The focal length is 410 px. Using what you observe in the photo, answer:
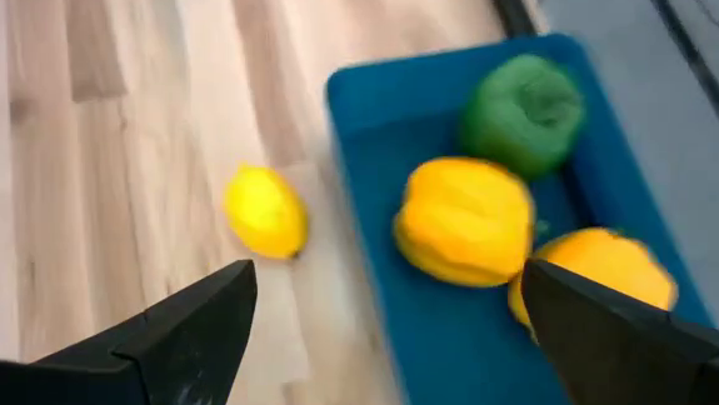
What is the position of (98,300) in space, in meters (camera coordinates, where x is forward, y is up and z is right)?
(0.263, -0.065, -0.174)

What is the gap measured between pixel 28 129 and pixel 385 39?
28.6 cm

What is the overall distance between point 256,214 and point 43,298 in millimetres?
156

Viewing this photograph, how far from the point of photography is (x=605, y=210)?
0.945 feet

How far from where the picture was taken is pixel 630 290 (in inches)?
8.88

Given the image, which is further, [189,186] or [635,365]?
[189,186]

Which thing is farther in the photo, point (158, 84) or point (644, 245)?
point (158, 84)

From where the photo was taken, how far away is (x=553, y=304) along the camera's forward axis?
0.093 metres

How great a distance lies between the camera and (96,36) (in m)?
0.323

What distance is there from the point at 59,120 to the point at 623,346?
1.194 ft

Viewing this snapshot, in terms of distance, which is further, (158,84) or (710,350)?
(158,84)

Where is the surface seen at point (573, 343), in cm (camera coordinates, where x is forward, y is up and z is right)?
(8.5, -3.0, 4.5)

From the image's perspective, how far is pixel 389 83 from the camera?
0.929ft

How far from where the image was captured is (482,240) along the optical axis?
0.752 ft

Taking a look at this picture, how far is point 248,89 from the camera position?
12.68 inches

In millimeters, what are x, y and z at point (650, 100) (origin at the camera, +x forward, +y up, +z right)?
(1303, 326, 931)

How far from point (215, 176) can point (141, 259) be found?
0.250 feet

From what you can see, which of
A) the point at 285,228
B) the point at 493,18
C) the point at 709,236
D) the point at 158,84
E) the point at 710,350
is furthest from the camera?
the point at 709,236

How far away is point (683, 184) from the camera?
1.241 metres

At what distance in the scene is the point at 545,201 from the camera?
0.315 meters

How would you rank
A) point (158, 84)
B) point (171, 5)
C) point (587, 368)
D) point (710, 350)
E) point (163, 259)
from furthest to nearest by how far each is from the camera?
point (171, 5) > point (158, 84) > point (163, 259) > point (587, 368) > point (710, 350)

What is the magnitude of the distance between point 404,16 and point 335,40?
0.067 m
